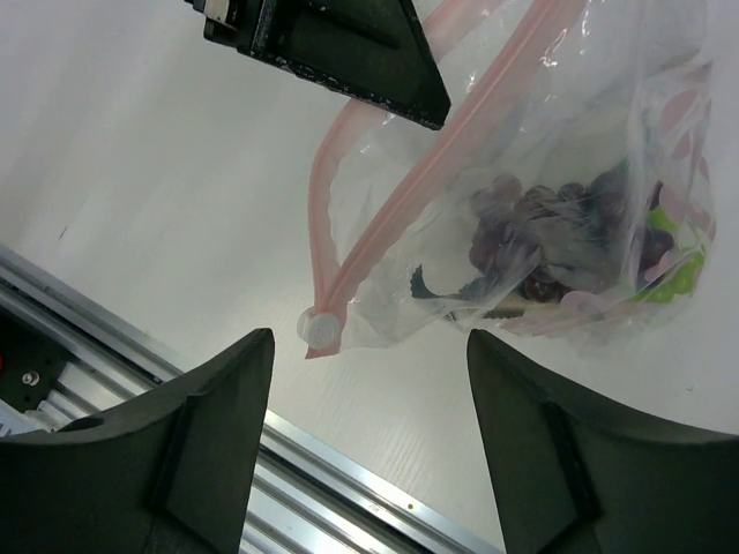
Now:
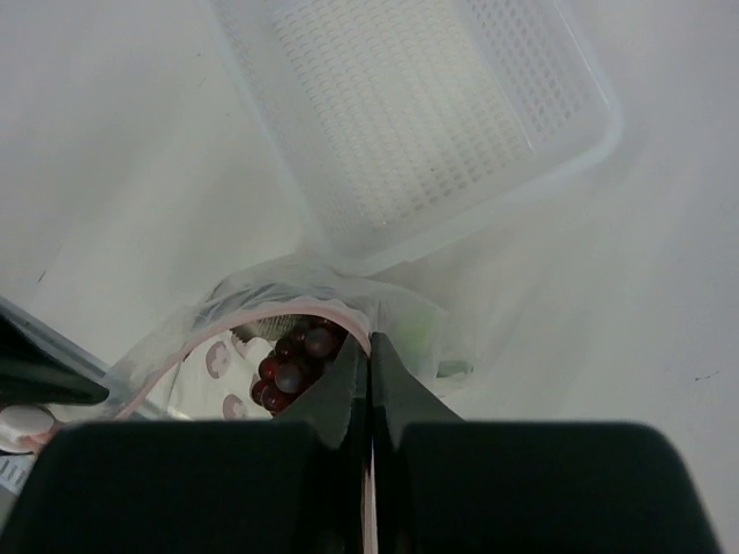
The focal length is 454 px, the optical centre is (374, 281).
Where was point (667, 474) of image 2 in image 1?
on the gripper
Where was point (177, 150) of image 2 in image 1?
[211, 94]
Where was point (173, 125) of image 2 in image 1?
[208, 69]
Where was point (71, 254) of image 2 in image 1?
[96, 208]
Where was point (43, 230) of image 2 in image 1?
[68, 184]
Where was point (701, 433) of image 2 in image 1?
out of view
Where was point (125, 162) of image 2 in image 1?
[156, 110]
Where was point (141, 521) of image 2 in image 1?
on the gripper
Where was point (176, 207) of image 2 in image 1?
[209, 152]
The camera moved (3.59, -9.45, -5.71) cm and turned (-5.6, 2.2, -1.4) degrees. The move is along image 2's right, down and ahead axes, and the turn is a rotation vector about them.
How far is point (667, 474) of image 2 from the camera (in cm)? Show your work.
Match in image 1: it moves with the camera, so can't triangulate
Depth ≈ 3.2 cm
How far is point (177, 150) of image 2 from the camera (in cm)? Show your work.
Match in image 1: (211, 94)
Lens distortion: small
Corrected for the turn = (211, 94) rotated by (5.6, -2.2, 1.4) degrees = (188, 32)
Shift in y = 32 - 150 = -118 px
Pixels from centre = 32 - 281 = -249 px
Depth = (focal length * move down - pixels from centre * move ahead) / shift = (454 * (-9.45) - (-249) * (-5.71)) / (-118) = (-4290.3 - 1421.79) / (-118) = -5712.09 / (-118) = 48.4 cm
